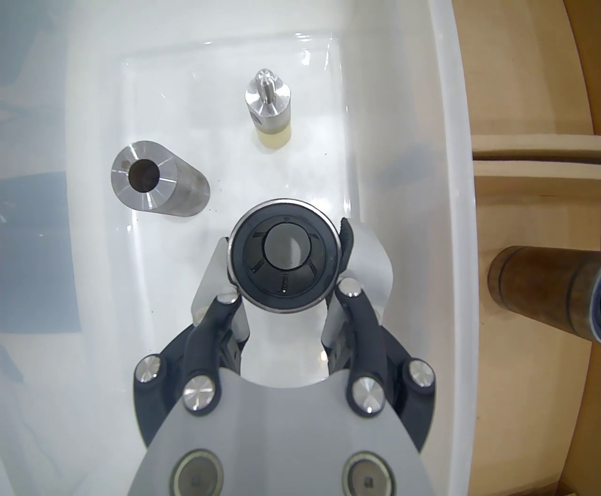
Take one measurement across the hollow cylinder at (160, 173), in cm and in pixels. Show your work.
Physical size ≈ 3.6 cm
Edges: (155, 213), (165, 147)
Size in the image = √((165 - 155)² + (213 - 147)²) = 67 px
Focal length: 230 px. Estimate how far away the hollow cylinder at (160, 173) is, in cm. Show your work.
Depth = focal length · physical size / size in the image = 230 · 3.6 / 67 = 12.4 cm
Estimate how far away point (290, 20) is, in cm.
15.9
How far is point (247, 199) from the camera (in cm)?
17.0
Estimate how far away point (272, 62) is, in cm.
16.5
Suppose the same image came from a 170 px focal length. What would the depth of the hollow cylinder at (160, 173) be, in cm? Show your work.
Depth = focal length · physical size / size in the image = 170 · 3.6 / 67 = 9.1 cm
